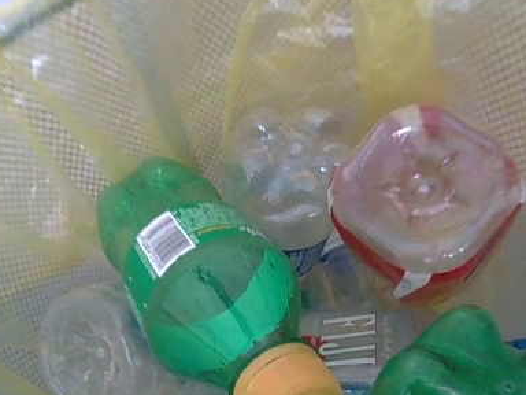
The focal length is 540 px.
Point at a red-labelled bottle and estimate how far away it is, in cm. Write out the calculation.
Location: (426, 196)
Edge pixels: (364, 260), (488, 135)
Size in the image = sqrt((488 - 364)^2 + (260 - 135)^2) = 176 px
True size: about 6.1 cm
Distance from the camera = focal length * true size / size in the image = 540 * 6.1 / 176 = 18.7 cm
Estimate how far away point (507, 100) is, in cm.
18.8
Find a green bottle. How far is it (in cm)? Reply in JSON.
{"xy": [206, 292], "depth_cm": 17.9}
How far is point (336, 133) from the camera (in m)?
0.242
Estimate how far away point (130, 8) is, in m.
0.211
